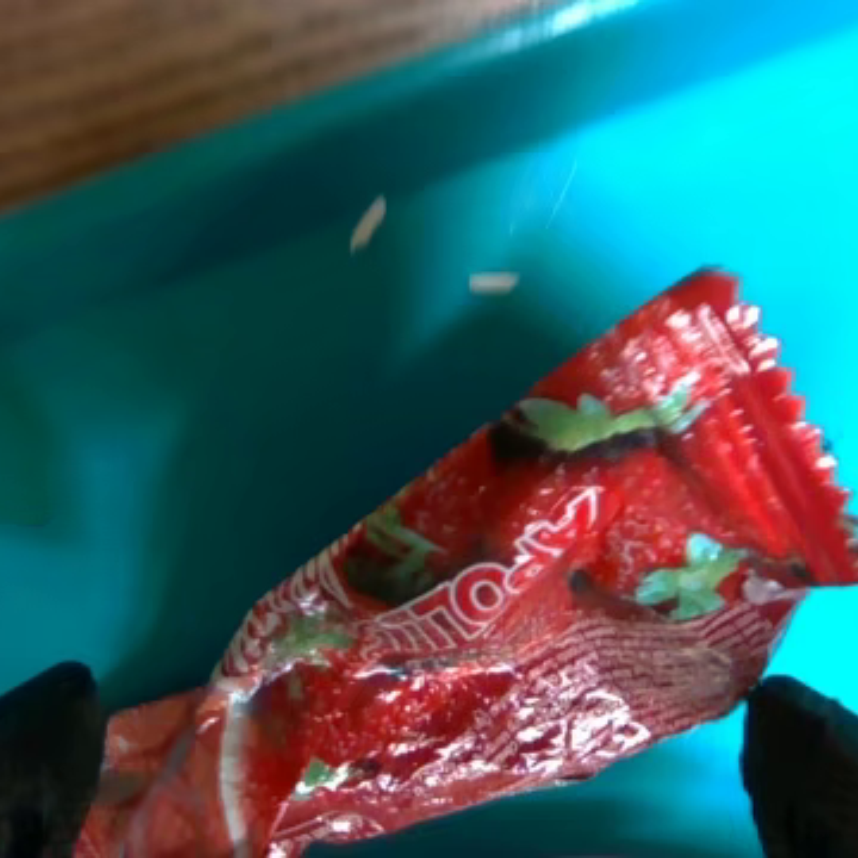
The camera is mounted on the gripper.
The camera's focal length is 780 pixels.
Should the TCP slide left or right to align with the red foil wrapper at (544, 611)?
Right.
